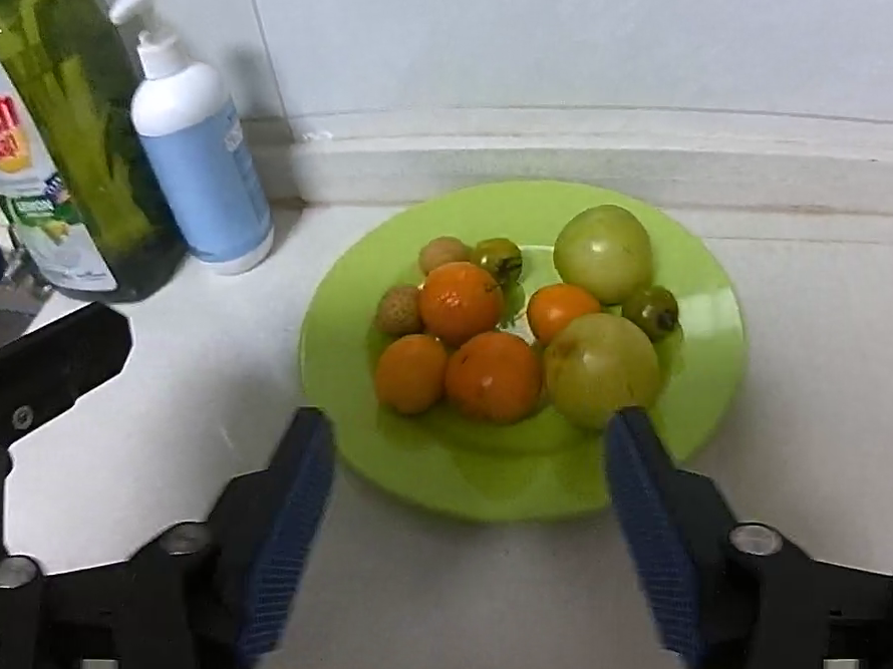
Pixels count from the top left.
- To reach the green plate near <701, 286>, which way would the fruit near <491, 376> need to slide across the image, right or left?
- right
- Someone wants to drag the green dish soap bottle near <58, 125> to the green plate near <701, 286>. Do they drag it right or left in the picture?
- right
- Versus the blue soap bottle near <204, 175>, is the green plate near <701, 286> further right or further left in the image?
- right
